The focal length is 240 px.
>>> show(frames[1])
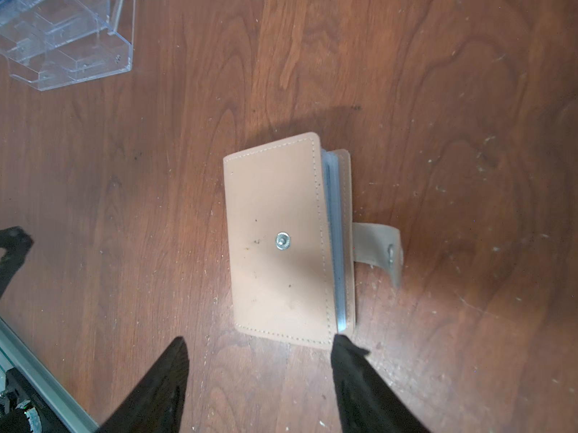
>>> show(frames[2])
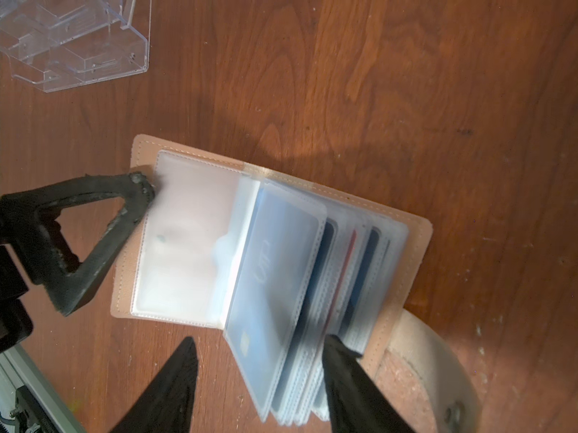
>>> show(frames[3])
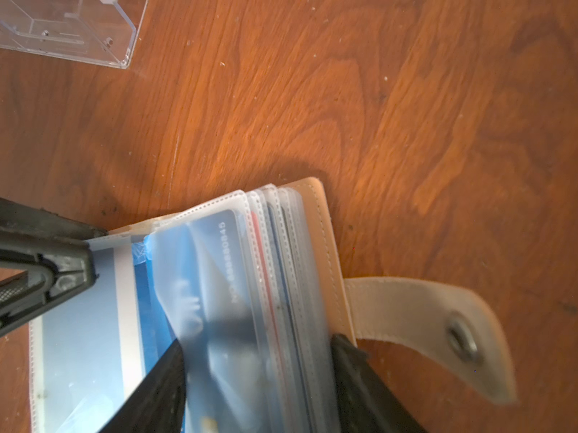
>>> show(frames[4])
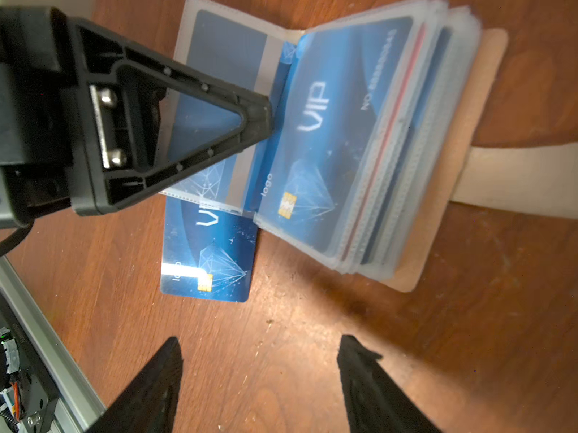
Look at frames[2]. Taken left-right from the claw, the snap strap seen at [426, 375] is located 75 millimeters to the right.
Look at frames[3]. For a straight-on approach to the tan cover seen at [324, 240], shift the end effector 24 millimeters to the right and 37 millimeters up.
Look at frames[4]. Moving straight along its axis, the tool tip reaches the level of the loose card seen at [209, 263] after 57 millimeters.
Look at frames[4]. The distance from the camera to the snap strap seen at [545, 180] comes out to 89 millimeters.
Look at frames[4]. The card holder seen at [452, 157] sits 107 millimeters from the gripper's fingertips.
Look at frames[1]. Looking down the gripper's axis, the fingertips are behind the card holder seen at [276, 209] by 54 millimeters.
